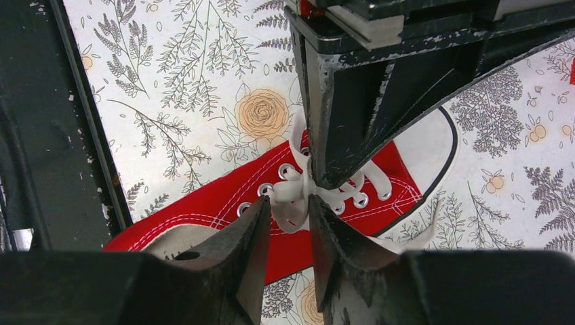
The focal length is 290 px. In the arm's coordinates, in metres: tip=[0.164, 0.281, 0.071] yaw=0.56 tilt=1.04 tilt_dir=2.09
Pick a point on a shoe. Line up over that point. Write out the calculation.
Shoe: at (413, 160)
Where the gripper would land: (287, 202)
Error right in the picture ≈ 0.079 m
Error up in the picture ≈ 0.027 m
Picture right, in the arm's axes = (cos(yaw), sin(yaw)) = (cos(0.56), sin(0.56)) = (0.847, 0.531)
Picture up, in the arm's axes = (-sin(yaw), cos(yaw)) = (-0.531, 0.847)
Move = error right × picture right + error up × picture up = 0.079 × (0.847, 0.531) + 0.027 × (-0.531, 0.847) = (0.053, 0.065) m
Target = tip + move = (0.164, 0.281) + (0.053, 0.065) = (0.217, 0.346) m
Distance to move = √(0.053² + 0.065²) = 0.084 m
Lined up already (within 0.02 m)? 0.084 ≥ 0.02, so no
